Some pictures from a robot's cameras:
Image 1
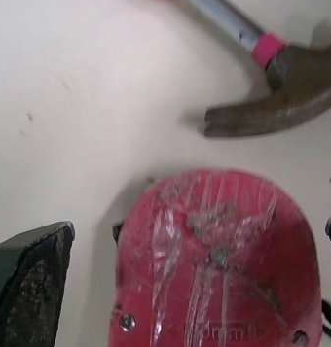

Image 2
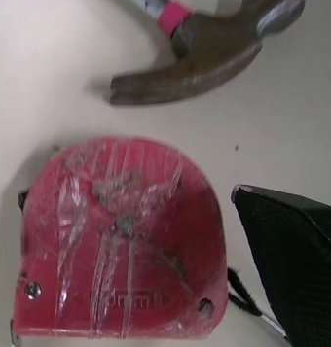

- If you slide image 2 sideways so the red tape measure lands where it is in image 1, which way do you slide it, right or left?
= right
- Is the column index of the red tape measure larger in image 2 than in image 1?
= no
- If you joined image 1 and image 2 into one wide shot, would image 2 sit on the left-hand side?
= no
